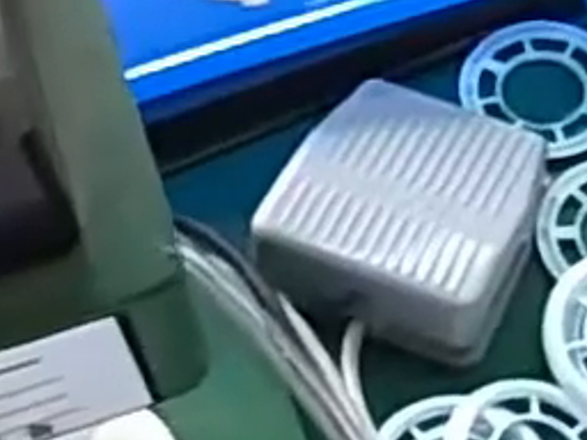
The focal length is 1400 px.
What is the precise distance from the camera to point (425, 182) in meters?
0.442

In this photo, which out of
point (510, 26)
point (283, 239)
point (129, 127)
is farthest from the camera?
point (510, 26)

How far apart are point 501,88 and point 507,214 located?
72 millimetres

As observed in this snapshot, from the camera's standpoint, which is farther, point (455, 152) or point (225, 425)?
point (455, 152)

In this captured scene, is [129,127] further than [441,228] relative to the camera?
No

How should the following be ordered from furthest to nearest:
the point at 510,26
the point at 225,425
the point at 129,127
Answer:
the point at 510,26, the point at 225,425, the point at 129,127

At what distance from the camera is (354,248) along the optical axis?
1.397 feet

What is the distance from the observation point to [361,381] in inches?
16.91

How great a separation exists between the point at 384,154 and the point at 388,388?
7.5 centimetres

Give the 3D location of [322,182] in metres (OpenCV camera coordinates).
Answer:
(0.009, -0.012, 0.440)

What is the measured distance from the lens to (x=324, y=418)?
1.261 feet

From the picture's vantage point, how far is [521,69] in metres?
0.494

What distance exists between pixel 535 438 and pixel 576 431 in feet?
0.044

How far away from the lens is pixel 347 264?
1.383ft

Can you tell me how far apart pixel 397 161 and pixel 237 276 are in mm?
72

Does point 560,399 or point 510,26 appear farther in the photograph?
point 510,26

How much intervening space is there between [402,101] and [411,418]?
0.108m

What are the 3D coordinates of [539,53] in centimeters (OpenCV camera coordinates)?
(8.8, -5.9, 49.6)

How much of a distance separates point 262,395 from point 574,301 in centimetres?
10.9

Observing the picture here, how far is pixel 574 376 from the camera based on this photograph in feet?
1.380

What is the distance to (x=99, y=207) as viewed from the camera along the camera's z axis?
191mm

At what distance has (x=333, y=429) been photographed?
15.11 inches

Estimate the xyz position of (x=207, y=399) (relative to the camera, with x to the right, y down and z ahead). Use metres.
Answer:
(-0.024, 0.050, 0.387)
